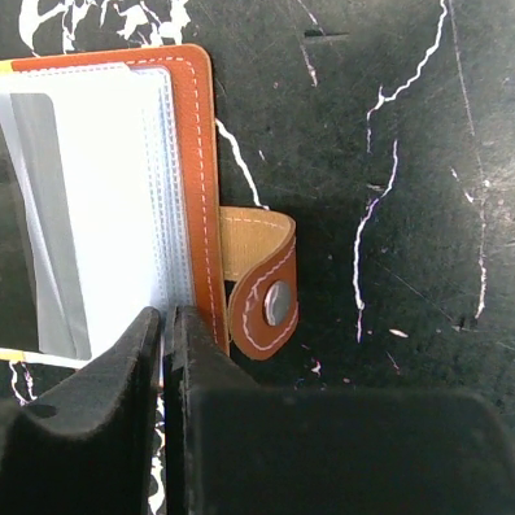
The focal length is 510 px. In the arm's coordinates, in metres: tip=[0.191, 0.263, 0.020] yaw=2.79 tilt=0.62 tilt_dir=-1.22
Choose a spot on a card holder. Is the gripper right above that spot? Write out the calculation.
Card holder: pixel (205, 245)
Where the gripper would land: (177, 302)
Gap right in the picture ≈ 0.011 m
Gap up in the picture ≈ 0.023 m
Picture right, in the arm's axes = (cos(yaw), sin(yaw)) = (cos(2.79), sin(2.79)) = (-0.939, 0.344)
Picture up, in the arm's axes = (-sin(yaw), cos(yaw)) = (-0.344, -0.939)
Move = gap right · picture right + gap up · picture up = 0.011 · (-0.939, 0.344) + 0.023 · (-0.344, -0.939) = (-0.018, -0.018) m
Target = tip + move = (0.191, 0.263) + (-0.018, -0.018) = (0.173, 0.245) m
Length of the move = √((-0.018)² + (-0.018)²) = 0.025 m
Lined up (within 0.02 m)? 0.025 ≥ 0.02, so no
